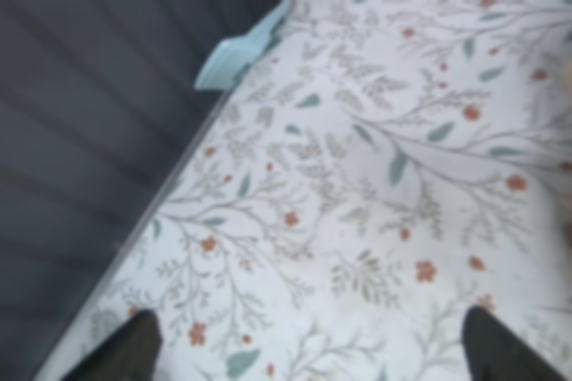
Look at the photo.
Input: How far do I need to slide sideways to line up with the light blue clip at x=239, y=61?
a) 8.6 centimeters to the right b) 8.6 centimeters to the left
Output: b
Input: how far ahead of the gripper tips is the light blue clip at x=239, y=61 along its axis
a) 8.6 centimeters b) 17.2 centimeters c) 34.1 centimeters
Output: c
